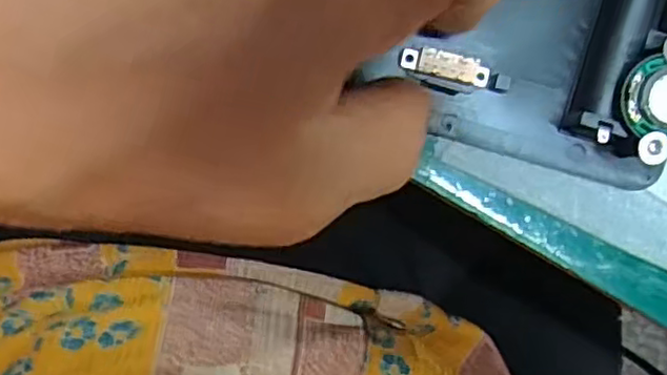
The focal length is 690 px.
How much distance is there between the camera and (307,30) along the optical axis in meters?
0.09

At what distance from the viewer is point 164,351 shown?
0.25 meters

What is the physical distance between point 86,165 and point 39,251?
0.764 ft

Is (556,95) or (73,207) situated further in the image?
(556,95)

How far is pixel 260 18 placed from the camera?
0.09 meters

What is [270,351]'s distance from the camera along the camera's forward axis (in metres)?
0.26

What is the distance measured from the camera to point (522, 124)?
0.631 ft

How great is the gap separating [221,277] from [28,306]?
0.260ft

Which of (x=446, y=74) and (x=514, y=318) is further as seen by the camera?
(x=514, y=318)

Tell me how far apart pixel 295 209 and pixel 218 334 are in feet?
0.52

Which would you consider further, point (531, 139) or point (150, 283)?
point (150, 283)

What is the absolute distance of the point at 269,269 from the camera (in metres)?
0.31

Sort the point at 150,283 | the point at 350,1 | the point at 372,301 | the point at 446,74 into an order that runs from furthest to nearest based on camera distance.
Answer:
the point at 372,301 > the point at 150,283 > the point at 446,74 > the point at 350,1

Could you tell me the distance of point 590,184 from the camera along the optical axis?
0.642 feet

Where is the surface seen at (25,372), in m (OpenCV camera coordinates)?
(-0.113, 0.068, 0.252)

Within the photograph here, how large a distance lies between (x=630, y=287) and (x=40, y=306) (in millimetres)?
223

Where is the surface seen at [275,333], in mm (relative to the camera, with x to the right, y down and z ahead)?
(-23, 57, 269)

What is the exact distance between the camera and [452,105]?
0.626 ft

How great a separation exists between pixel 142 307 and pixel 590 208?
0.17 meters

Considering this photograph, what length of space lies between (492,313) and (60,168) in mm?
298

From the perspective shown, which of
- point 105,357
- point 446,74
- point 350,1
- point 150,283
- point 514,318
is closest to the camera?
point 350,1

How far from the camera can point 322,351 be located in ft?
0.88

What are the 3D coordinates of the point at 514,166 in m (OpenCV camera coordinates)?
(0.051, -0.006, 0.195)
